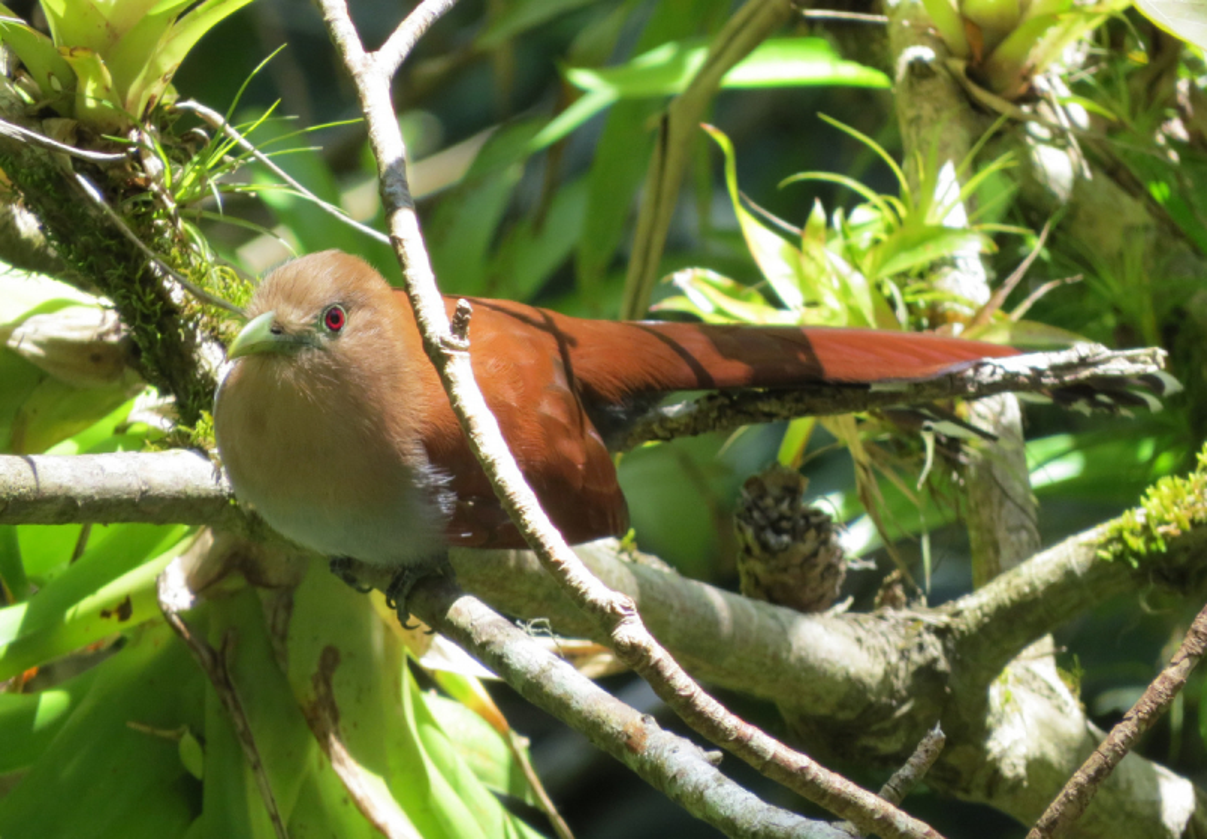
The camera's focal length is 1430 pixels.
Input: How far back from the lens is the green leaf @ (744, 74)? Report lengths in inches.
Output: about 27 inches
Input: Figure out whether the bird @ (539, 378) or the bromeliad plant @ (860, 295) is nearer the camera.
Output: the bird
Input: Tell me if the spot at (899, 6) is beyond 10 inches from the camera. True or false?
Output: true
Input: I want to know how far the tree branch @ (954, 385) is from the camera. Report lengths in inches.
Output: about 19 inches
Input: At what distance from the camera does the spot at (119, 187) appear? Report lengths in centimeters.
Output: about 44 centimeters
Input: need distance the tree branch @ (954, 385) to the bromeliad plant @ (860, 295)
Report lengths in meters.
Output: about 0.09 meters
